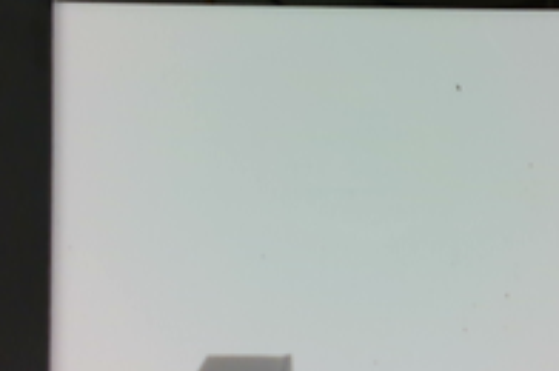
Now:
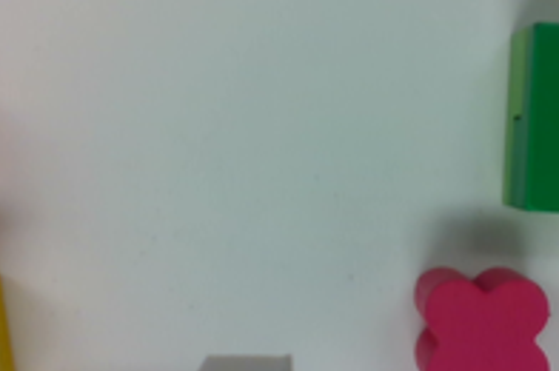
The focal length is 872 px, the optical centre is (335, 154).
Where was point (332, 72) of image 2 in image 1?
out of view
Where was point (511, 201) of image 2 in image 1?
out of view
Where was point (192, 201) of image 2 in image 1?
out of view
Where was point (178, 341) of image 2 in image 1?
out of view
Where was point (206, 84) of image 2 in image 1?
out of view
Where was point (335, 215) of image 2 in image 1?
out of view
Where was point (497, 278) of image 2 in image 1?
out of view
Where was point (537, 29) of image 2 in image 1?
out of view
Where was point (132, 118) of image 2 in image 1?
out of view
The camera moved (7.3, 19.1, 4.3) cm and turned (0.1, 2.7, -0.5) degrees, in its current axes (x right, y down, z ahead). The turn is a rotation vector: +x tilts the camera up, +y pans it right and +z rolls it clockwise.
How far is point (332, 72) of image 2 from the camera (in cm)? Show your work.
Match in image 1: out of view, so can't triangulate
Estimated depth ≈ 29.9 cm
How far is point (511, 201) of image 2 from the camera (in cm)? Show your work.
Match in image 1: out of view, so can't triangulate
Estimated depth ≈ 29.1 cm
